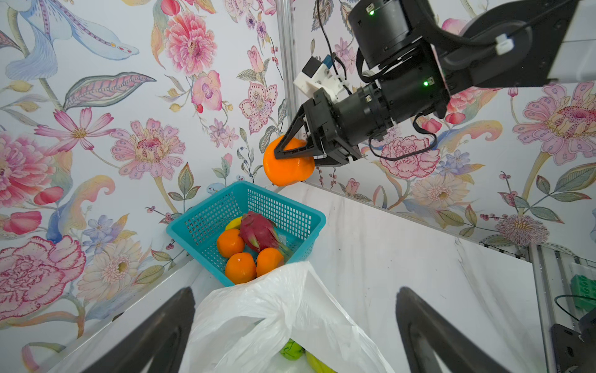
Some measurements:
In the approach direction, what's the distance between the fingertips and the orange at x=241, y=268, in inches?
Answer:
The orange at x=241, y=268 is 11.2 inches ahead.
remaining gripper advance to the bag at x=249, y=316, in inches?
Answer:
2.4 inches from the fingertips.
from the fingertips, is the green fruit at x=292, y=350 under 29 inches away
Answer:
yep
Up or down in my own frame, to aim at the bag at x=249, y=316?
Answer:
Looks like down.
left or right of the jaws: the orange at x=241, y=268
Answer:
Left, I think.
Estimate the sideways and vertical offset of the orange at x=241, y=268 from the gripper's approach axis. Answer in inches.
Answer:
It's 4.7 inches left and 11.6 inches down in the gripper's frame.
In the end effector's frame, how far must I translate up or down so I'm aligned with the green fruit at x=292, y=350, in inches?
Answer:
It's 12.0 inches down in the gripper's frame.
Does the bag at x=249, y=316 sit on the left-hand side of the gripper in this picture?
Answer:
yep
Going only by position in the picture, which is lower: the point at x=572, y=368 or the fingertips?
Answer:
The point at x=572, y=368 is lower in the picture.
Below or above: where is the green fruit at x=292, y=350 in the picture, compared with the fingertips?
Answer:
The green fruit at x=292, y=350 appears below the fingertips in the picture.
